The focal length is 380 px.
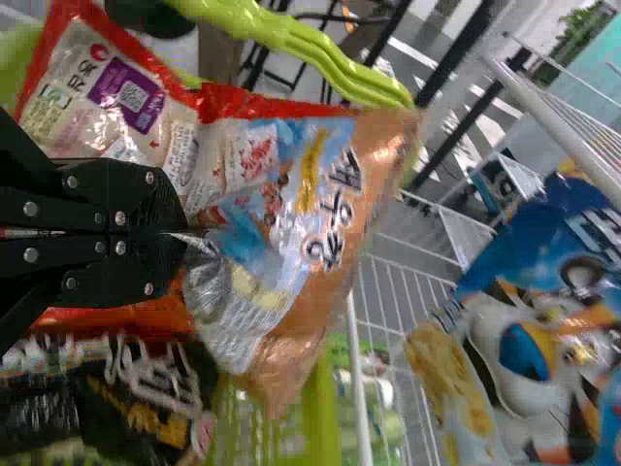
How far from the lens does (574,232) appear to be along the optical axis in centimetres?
34.8

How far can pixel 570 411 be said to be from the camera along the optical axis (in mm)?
297

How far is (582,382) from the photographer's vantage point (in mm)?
299

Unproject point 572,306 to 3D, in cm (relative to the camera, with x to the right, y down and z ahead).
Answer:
(22.4, 6.6, 32.8)

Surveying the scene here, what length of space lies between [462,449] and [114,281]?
35.0 centimetres

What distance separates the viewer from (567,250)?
13.69 inches

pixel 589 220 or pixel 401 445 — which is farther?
pixel 401 445

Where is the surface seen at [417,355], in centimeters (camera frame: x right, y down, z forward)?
(11.2, 13.7, 41.6)

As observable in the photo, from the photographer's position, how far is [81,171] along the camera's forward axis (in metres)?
0.111

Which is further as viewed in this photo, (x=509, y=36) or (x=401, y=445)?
(x=401, y=445)

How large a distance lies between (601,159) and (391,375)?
0.535 meters

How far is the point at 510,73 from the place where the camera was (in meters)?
0.311

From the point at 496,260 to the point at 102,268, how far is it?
38.4cm

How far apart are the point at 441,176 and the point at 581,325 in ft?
8.213

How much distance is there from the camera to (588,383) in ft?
0.973

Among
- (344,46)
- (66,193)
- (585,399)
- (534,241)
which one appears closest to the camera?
(66,193)

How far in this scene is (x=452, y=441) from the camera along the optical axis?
35.6 centimetres
